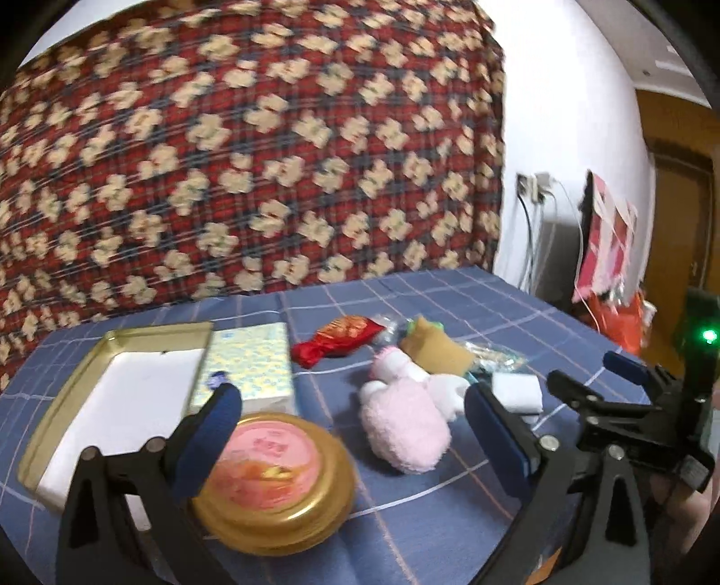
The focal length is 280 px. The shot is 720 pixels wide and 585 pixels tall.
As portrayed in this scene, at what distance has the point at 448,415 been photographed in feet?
0.73

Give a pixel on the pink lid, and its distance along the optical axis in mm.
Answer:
(270, 468), 149 mm

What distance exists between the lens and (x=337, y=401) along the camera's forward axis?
0.909ft

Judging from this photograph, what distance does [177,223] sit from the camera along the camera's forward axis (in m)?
0.41

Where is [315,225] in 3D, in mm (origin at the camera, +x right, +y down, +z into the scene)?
(-75, -168, 543)

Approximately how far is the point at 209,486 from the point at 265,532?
0.150 feet

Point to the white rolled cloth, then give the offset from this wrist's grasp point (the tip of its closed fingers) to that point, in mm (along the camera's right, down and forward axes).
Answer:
(517, 393), offset (171, 54, 106)

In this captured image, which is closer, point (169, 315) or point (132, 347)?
point (132, 347)

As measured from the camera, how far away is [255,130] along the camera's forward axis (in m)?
0.40

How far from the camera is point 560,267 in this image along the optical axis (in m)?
0.85

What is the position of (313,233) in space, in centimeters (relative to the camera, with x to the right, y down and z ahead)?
(-8.0, -15.2, 54.8)

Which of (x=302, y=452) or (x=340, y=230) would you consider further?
(x=340, y=230)

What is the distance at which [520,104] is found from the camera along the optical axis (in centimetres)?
58.6

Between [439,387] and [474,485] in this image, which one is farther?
[439,387]

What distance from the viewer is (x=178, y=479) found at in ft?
0.19

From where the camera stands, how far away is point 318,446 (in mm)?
170

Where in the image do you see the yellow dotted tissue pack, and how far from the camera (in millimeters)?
(250,365), 245 millimeters

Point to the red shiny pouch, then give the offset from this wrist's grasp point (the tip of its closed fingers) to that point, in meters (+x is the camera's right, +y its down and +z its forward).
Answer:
(342, 335), offset (-0.012, 0.000, 0.213)

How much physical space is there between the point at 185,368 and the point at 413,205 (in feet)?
1.84

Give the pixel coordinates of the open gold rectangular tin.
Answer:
(68,405)

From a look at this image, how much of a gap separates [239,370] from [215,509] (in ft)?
0.46

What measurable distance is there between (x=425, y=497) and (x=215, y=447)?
0.563 feet
